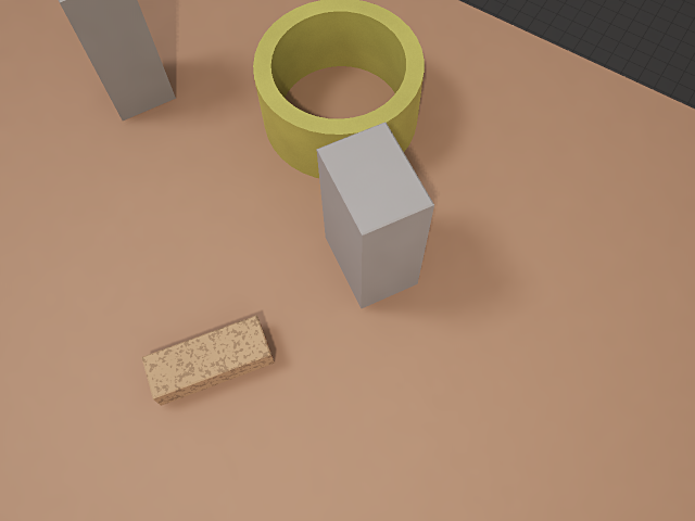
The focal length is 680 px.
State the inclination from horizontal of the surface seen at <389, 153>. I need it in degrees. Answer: around 0 deg
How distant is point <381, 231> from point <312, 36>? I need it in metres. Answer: around 0.173 metres
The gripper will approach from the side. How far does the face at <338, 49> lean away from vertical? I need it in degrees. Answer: around 0 deg
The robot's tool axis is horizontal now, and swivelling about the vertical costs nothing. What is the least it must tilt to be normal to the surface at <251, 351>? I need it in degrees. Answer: around 90 deg
